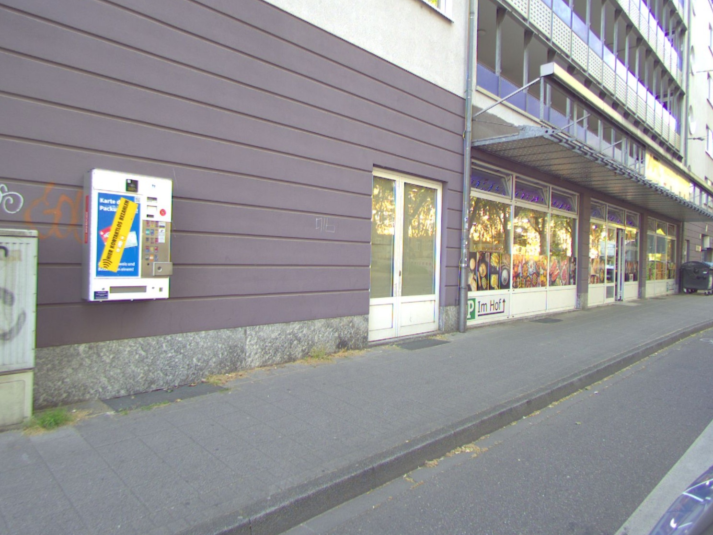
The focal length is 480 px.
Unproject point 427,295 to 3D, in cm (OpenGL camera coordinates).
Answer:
(113, -43, -785)

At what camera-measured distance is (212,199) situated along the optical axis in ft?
15.4

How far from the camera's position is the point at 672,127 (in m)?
20.8

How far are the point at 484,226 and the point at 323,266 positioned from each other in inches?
966

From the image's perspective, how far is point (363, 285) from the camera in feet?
21.4

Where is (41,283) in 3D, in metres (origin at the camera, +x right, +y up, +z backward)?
(-2.50, -0.12, -3.58)

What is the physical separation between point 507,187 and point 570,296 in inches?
165

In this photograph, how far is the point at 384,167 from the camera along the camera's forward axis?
22.6 ft

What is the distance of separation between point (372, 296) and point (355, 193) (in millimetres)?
1461

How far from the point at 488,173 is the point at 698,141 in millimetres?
20125

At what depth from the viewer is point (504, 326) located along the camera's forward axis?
354 inches

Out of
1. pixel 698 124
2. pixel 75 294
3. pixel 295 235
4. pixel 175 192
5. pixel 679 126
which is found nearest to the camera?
pixel 75 294

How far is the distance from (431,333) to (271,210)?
3618mm

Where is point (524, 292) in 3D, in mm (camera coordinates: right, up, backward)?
(3592, -517, -10609)

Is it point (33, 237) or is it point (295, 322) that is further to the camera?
point (295, 322)

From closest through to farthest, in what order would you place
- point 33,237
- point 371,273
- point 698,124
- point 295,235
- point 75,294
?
1. point 33,237
2. point 75,294
3. point 295,235
4. point 371,273
5. point 698,124

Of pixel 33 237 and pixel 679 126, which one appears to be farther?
pixel 679 126

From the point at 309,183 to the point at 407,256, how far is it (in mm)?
2406

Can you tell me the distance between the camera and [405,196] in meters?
7.36

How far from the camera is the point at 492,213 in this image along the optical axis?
65.6ft

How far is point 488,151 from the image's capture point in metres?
8.94

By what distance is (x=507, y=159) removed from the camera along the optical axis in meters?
9.51

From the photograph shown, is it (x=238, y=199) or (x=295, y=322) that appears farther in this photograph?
(x=295, y=322)
